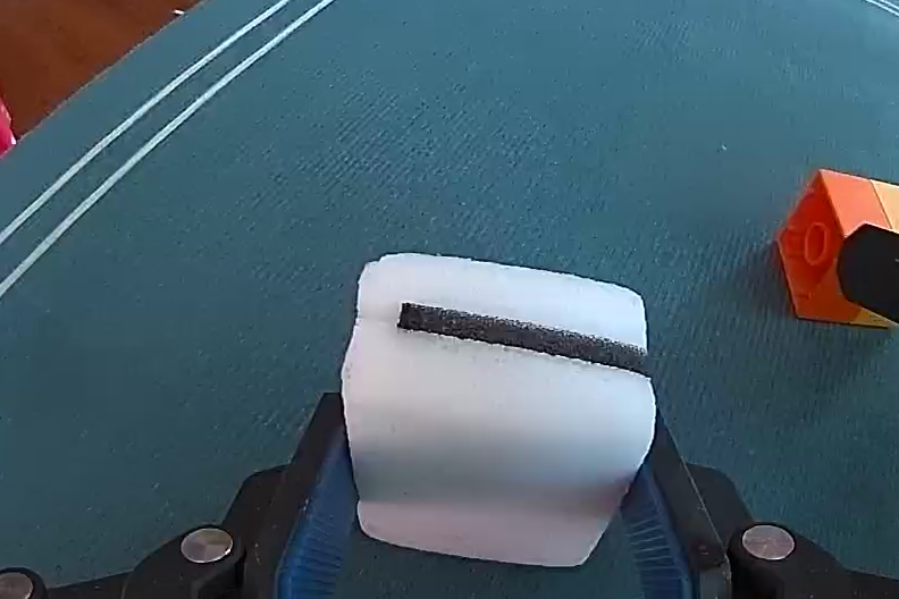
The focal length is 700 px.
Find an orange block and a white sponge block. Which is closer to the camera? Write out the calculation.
Orange block: at (838, 201), depth ≈ 17.9 cm
White sponge block: at (497, 452), depth ≈ 9.6 cm
Depths: 9.6 < 17.9
Closer: white sponge block
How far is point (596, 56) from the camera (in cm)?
26.8
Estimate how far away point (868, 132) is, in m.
0.27
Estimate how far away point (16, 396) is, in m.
0.14
